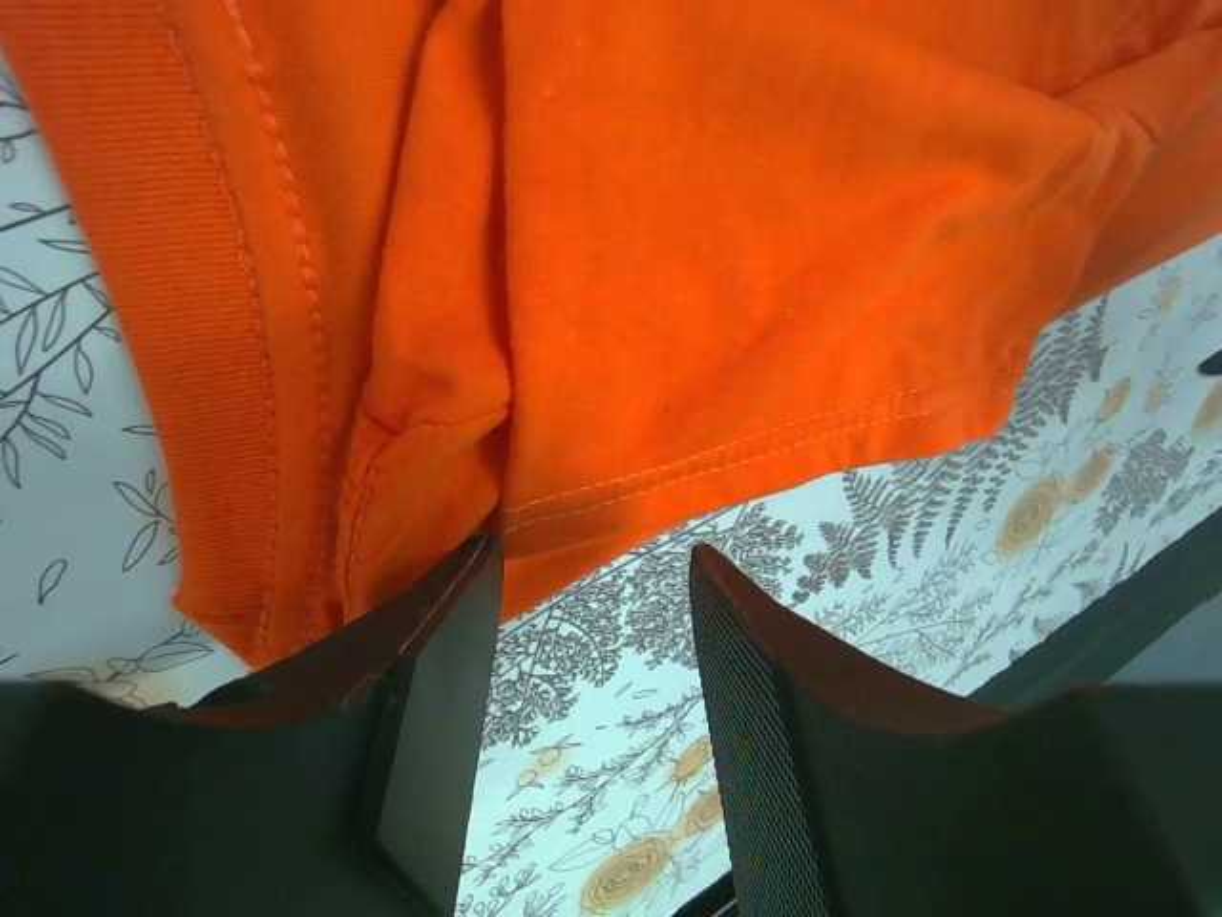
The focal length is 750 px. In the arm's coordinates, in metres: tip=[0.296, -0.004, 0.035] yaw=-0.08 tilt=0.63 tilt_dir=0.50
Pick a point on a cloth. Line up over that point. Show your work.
Cloth: at (575, 276)
Going straight down, the gripper lands at: (570, 536)
Gap right in the picture ≈ 0.001 m
Gap up in the picture ≈ 0.055 m
Picture right, in the arm's axes = (cos(yaw), sin(yaw)) = (cos(-0.08), sin(-0.08)) = (0.997, -0.080)
Picture up, in the arm's axes = (-sin(yaw), cos(yaw)) = (0.080, 0.997)
Move = gap right × picture right + gap up × picture up = 0.001 × (0.997, -0.080) + 0.055 × (0.080, 0.997) = (0.005, 0.055) m
New position = tip + move = (0.296, -0.004) + (0.005, 0.055) = (0.301, 0.051) m
Distance to move = √(0.005² + 0.055²) = 0.055 m
Lined up before moving (within 0.02 m)? 0.055 ≥ 0.02, so no
